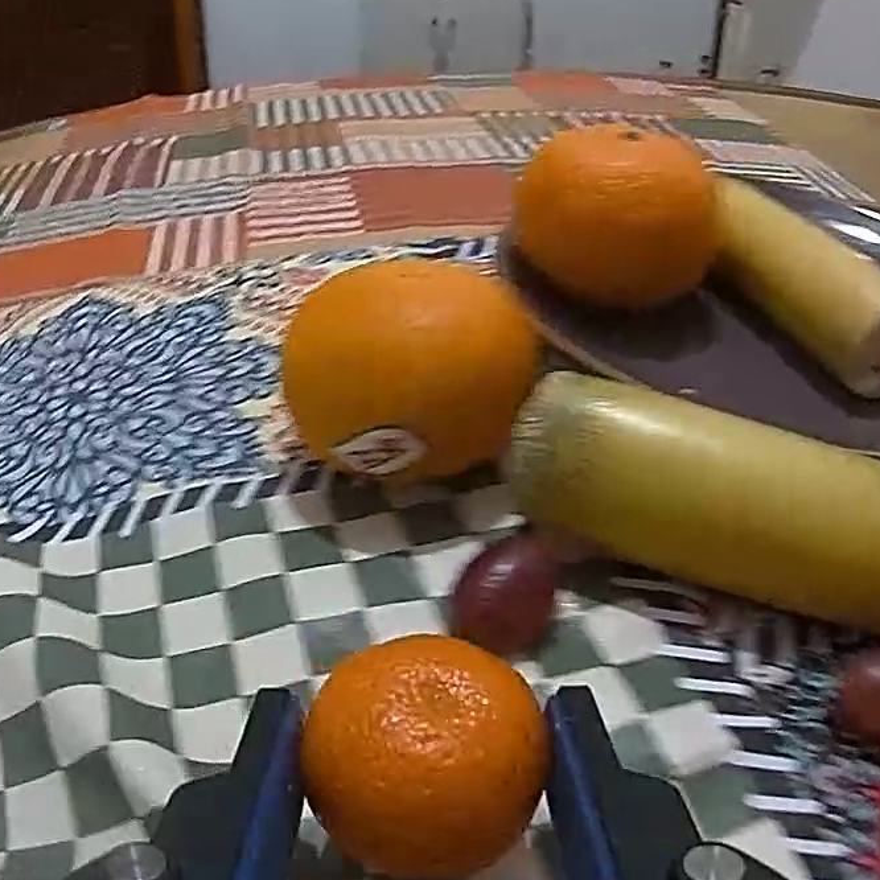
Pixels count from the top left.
### is the large orange at [423, 736] more than 1 centimeter across
Options: Yes | No
Yes

### Up or down in the image: which way must the dark purple plate at [708, 348] move to reach the large orange at [423, 736]?
Options: down | up
down

### The large orange at [423, 736] is the goal; which way does the dark purple plate at [708, 348] move relative to the camera: farther or closer?
Options: closer | farther
closer

### Which way, left or right, should the dark purple plate at [708, 348] be dragged across the image to reach the large orange at [423, 736]?
Options: left | right
left

